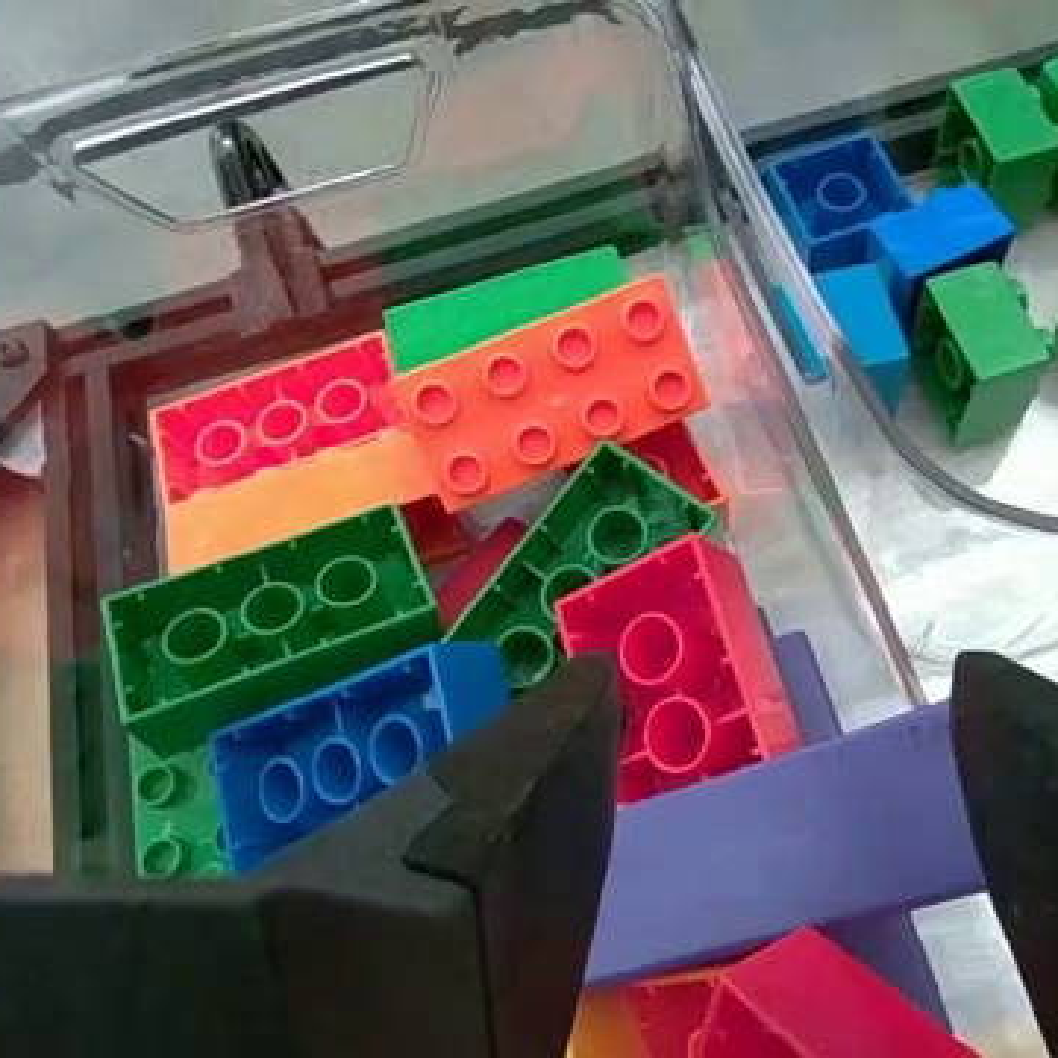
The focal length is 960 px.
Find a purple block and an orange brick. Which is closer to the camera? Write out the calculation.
Purple block: at (818, 839), depth ≈ 13.1 cm
Orange brick: at (583, 380), depth ≈ 21.1 cm
Depths: 13.1 < 21.1
Answer: purple block
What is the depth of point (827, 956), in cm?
12.5
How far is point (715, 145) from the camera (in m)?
0.166
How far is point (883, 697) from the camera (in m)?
0.230
